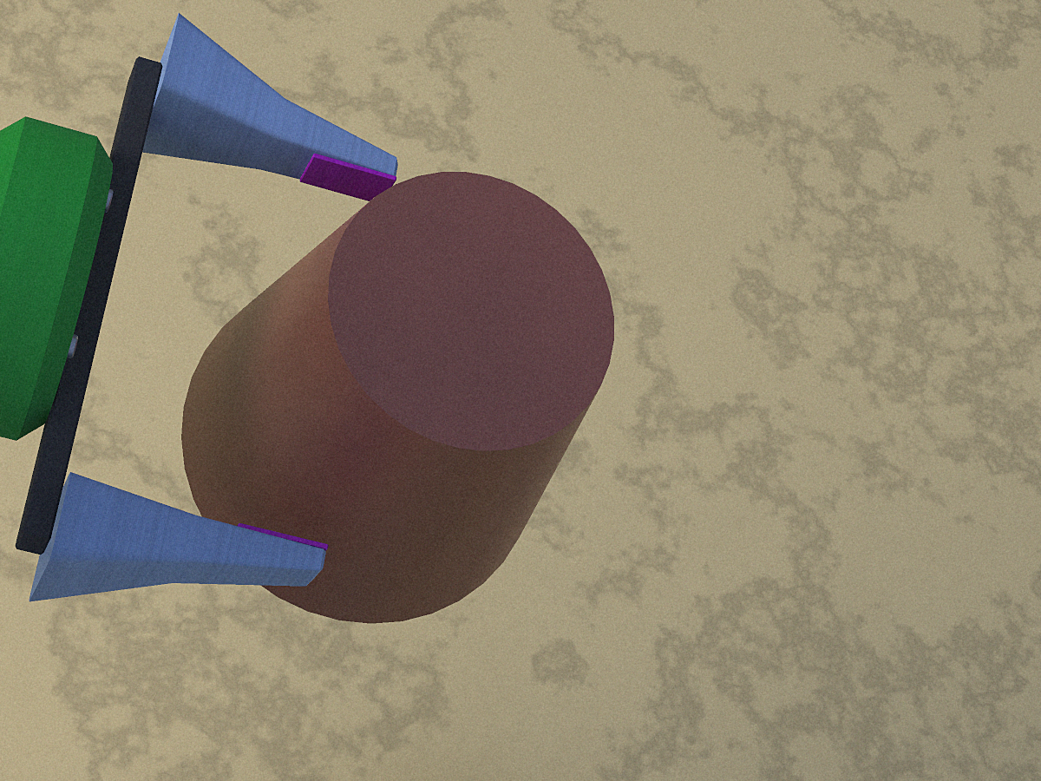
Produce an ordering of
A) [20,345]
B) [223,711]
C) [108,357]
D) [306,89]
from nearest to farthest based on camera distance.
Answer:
1. [20,345]
2. [223,711]
3. [108,357]
4. [306,89]

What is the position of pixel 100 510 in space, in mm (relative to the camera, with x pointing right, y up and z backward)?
(-84, -24, -453)

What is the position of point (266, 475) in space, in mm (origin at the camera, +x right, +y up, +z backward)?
(-55, -18, -491)

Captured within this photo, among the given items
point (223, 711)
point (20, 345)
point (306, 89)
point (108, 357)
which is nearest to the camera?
point (20, 345)

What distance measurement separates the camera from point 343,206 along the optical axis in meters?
0.903

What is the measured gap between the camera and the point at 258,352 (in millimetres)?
486

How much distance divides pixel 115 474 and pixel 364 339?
382 mm

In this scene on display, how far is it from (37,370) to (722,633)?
0.446m

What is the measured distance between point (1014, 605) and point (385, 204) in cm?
50.5

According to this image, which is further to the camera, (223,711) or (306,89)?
(306,89)

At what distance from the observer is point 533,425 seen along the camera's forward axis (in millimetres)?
458

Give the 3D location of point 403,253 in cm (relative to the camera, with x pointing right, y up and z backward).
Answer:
(-2.4, 2.8, -46.1)

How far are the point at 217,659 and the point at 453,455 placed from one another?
35.9 centimetres

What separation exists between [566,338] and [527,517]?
2.52 inches

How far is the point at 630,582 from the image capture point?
0.854 metres

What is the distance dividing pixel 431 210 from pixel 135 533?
0.089 m

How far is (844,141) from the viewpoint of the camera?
3.276ft

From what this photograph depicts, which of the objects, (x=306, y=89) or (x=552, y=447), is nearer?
(x=552, y=447)

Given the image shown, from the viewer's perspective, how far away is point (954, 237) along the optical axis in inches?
38.94

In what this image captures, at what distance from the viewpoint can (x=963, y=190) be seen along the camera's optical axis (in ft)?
3.296

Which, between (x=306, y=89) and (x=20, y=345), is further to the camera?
(x=306, y=89)

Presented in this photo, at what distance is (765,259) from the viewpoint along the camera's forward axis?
952 mm

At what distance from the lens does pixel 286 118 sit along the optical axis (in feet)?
1.651
